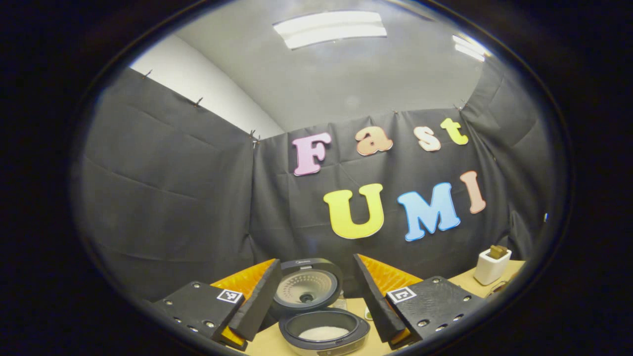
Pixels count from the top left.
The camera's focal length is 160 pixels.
Say the depth of the surface at (348, 65).

~1.89 metres

Work out how far the surface at (312, 137) is from the camera's viewpoint.

~1.24 metres

Depth order question: does the surface at (339, 284) come after the surface at (218, 89) going away from the camera?

no

Could you estimate how far the surface at (225, 257) is from the camera?

~0.73 metres

Depth to the surface at (208, 77), please.

~1.49 metres

Say the depth of the surface at (383, 105).

~2.60 metres

